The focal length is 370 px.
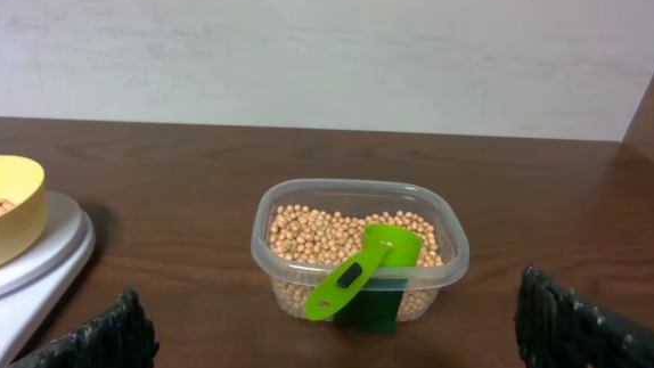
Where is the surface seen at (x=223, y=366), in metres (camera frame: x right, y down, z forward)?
(-0.073, 0.128, 0.256)

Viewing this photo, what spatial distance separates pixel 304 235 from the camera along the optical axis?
0.998 feet

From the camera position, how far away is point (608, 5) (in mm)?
533

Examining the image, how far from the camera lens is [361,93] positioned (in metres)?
0.588

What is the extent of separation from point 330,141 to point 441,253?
12.80 inches

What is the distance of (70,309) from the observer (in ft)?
0.940

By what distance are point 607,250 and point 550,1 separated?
35.6 cm

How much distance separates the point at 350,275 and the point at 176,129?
465mm

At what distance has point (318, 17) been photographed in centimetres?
52.9

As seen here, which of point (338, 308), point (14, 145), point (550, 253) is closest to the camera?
point (338, 308)

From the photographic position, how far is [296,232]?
0.304 meters

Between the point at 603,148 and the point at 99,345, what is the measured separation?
760 mm

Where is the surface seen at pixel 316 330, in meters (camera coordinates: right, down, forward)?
(-0.008, 0.114, 0.286)

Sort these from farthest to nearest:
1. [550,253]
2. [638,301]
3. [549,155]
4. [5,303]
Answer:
[549,155] → [550,253] → [638,301] → [5,303]

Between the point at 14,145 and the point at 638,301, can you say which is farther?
the point at 14,145

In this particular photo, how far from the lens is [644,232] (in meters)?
0.426

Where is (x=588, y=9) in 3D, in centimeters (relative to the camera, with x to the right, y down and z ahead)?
(37.6, -25.1, 53.6)

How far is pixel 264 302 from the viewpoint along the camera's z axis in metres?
0.307

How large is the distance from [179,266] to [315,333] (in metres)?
0.142

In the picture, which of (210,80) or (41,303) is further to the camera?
(210,80)

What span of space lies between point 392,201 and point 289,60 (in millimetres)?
320

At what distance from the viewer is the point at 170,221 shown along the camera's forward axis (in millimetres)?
388

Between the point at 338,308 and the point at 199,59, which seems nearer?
the point at 338,308
